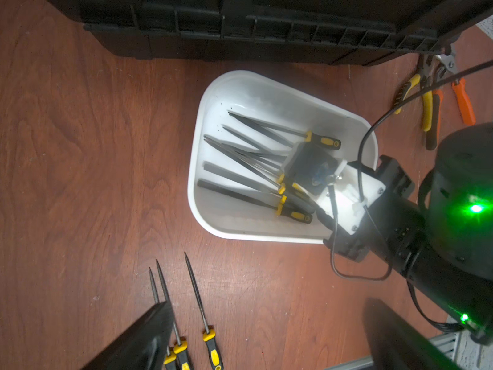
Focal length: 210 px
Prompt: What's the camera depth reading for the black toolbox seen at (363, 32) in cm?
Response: 20.6

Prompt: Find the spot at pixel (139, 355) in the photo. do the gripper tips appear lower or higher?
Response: higher

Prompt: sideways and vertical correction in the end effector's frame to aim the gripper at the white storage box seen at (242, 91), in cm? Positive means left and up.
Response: +3.2, +7.4

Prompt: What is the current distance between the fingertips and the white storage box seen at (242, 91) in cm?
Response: 21.6

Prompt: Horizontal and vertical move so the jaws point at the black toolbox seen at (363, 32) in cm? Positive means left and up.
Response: -9.3, +12.5

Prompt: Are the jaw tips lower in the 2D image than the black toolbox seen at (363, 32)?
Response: yes

